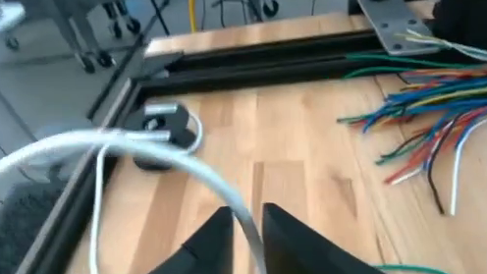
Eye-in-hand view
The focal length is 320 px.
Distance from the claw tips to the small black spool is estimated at 0.23 m.
